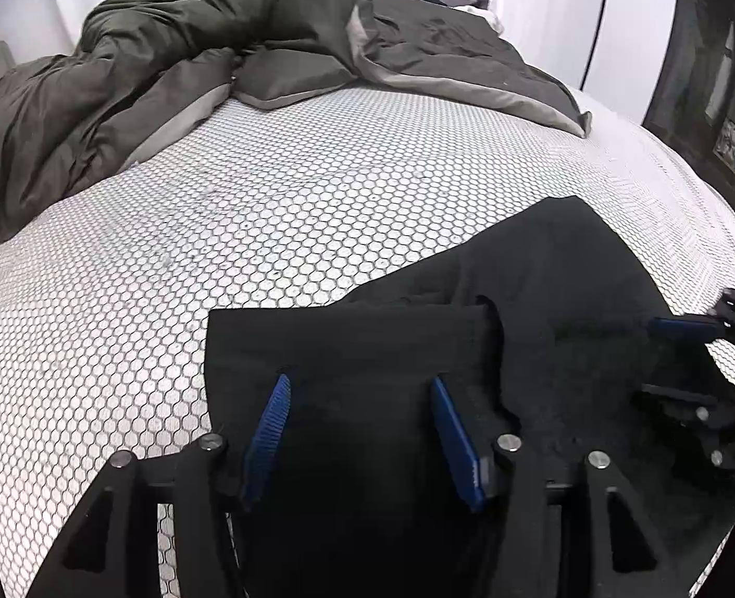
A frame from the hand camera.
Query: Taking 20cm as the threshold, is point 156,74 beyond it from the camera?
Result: yes
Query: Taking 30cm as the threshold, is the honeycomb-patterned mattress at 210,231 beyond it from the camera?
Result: no
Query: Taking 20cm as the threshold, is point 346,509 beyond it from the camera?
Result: no
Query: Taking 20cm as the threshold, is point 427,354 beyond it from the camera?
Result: no
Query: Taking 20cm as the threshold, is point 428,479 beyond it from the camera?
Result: no
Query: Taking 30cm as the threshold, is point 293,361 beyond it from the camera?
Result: no
